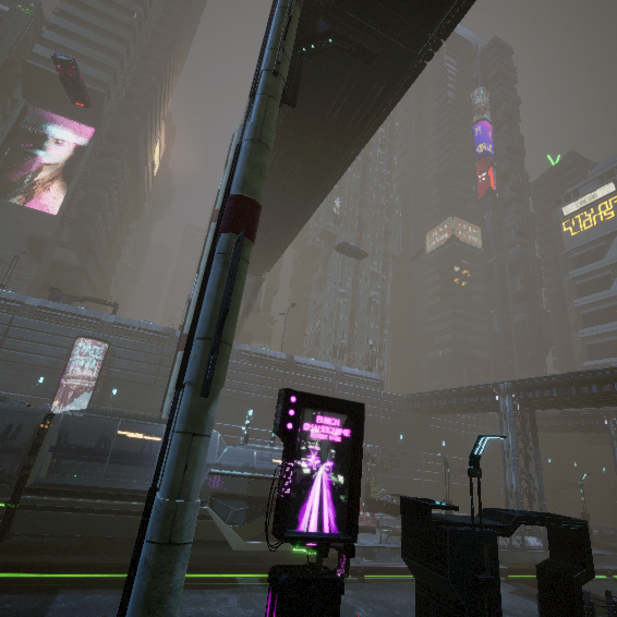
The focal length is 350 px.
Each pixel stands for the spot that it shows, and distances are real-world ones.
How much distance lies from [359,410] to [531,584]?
21477 millimetres

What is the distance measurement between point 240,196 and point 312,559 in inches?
655

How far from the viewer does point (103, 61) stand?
47938mm

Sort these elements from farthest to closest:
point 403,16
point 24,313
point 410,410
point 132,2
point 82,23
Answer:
point 132,2 > point 82,23 > point 410,410 > point 24,313 > point 403,16

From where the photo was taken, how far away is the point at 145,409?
30.4 metres

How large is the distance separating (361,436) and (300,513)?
231cm

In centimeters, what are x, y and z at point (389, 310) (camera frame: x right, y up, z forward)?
(1492, -37, 6452)

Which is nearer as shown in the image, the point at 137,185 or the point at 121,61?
the point at 121,61

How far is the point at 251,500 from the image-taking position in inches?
615

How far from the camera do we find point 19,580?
12408mm

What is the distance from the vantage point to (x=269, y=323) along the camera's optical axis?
6023 centimetres

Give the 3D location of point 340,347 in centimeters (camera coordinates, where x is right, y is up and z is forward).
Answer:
(516, -632, 5646)

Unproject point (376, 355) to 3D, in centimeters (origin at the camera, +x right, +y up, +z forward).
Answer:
(1141, -804, 5871)

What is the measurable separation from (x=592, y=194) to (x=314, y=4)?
77959mm

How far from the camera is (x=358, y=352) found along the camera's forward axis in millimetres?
59050

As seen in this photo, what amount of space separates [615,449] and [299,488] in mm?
41253

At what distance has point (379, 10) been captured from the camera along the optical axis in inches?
518

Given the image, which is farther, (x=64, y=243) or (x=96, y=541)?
(x=64, y=243)

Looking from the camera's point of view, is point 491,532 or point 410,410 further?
point 410,410

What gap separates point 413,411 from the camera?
41.0m

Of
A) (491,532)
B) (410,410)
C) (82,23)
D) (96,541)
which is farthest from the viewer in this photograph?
(82,23)

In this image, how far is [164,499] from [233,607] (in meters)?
10.5

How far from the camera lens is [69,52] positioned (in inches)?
1833
